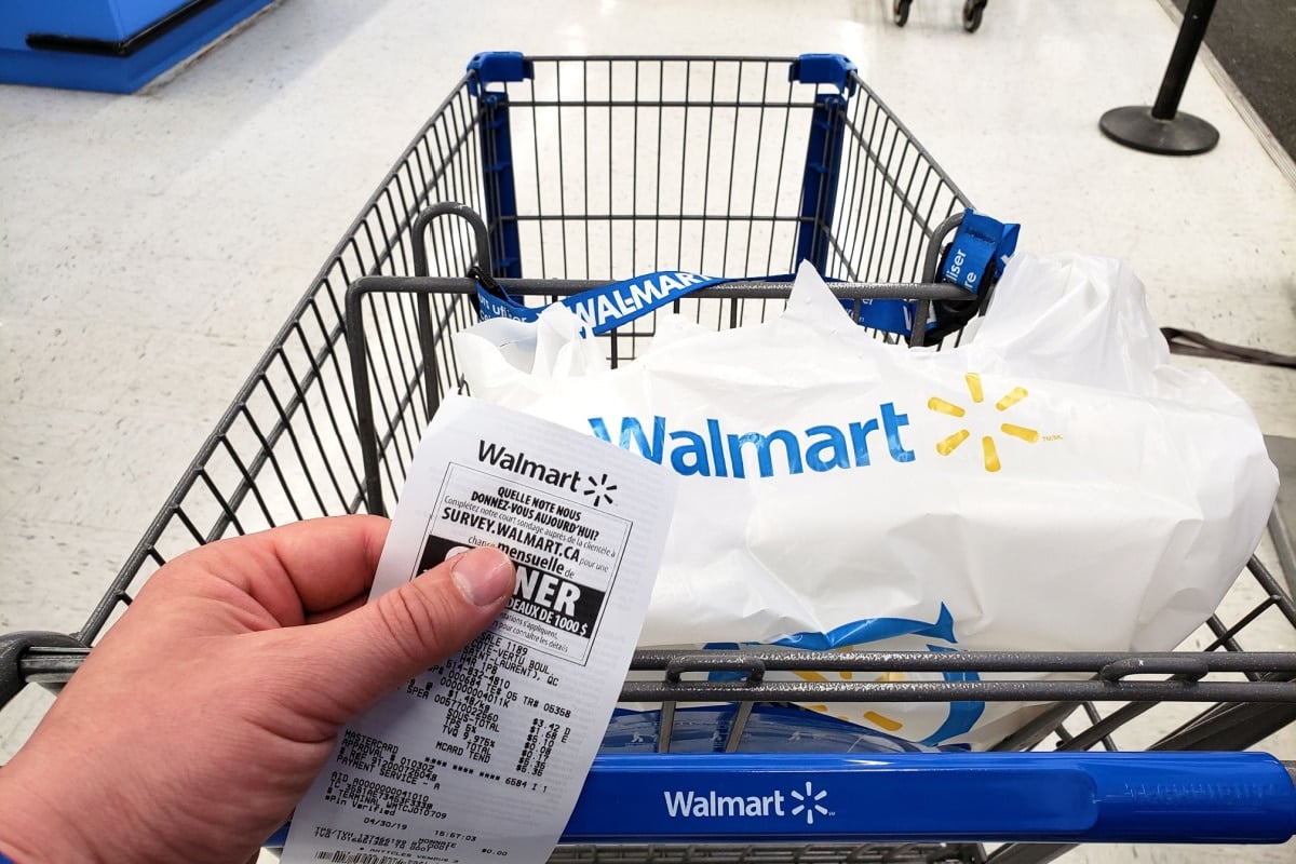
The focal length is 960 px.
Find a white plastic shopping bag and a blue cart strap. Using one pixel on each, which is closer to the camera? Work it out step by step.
White plastic shopping bag: at (916, 475), depth ≈ 50.0 cm
Blue cart strap: at (667, 287), depth ≈ 62.8 cm
Depths: 50.0 < 62.8
Closer: white plastic shopping bag
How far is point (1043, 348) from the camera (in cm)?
59.7
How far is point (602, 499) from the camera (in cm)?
40.9
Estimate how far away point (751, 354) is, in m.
0.571
